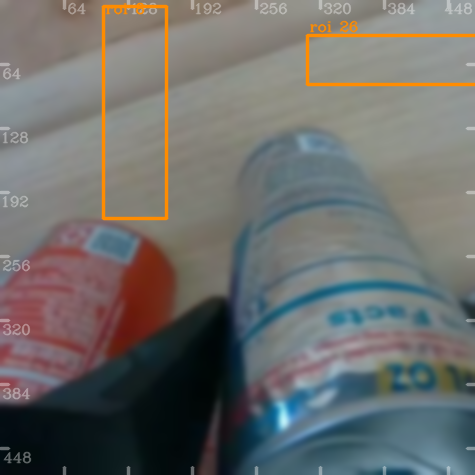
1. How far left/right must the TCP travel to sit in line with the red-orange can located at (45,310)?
Left: 8.2 cm.
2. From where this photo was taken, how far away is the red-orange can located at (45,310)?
12.2 cm.
